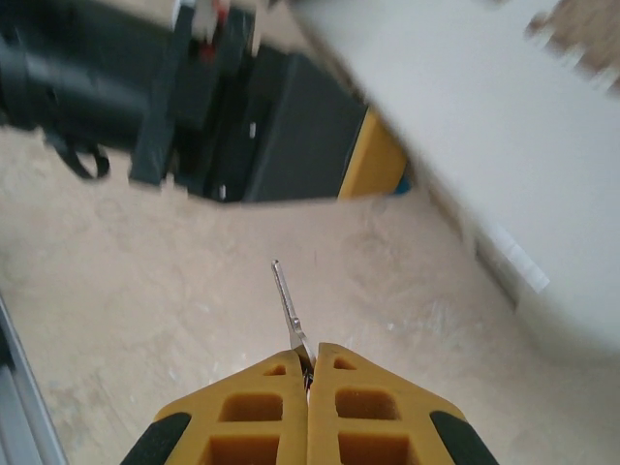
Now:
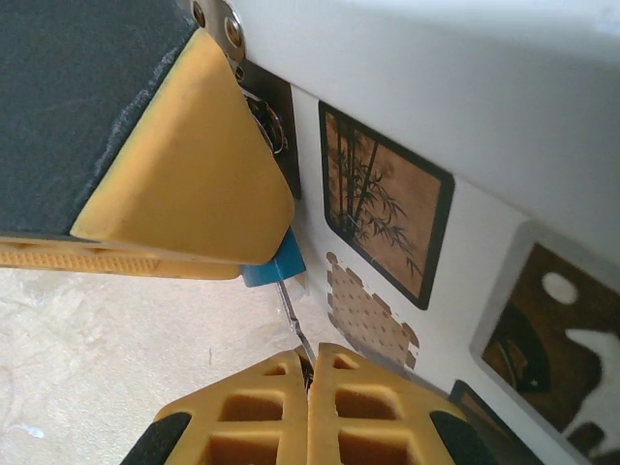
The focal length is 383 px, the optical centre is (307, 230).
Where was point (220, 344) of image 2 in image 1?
[321, 249]
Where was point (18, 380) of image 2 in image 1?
[186, 275]
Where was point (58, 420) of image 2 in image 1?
[216, 301]
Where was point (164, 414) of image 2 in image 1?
on the gripper
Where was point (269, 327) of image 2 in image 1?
[359, 236]
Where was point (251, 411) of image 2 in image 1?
on the gripper
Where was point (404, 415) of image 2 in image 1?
on the gripper
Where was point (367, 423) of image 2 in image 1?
on the gripper
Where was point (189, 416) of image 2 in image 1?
on the gripper
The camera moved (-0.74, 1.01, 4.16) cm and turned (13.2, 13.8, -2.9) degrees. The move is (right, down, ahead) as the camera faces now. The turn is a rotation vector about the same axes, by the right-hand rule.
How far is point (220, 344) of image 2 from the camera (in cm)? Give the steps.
Match in image 1: (321, 249)
Lens distortion: small
Without the rotation = (321, 249) rotated by (-13.2, -13.8, 2.9) degrees = (223, 340)
Shift in y = 340 - 344 = -4 px, too small to triangulate
Estimated depth ≈ 17.2 cm
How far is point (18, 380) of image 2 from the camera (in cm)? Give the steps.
Match in image 1: (186, 275)
Lens distortion: small
Without the rotation = (186, 275) rotated by (-13.2, -13.8, 2.9) degrees = (57, 370)
Shift in x = 57 - 18 = 39 px
Pixels from centre = 57 - 307 = -250 px
Depth = (focal length * move right - pixels from centre * move ahead) / shift = (383 * (-0.74) - (-250) * 4.16) / 39 = (-283.42 - (-1040)) / 39 = 756.58 / 39 = 19.4 cm
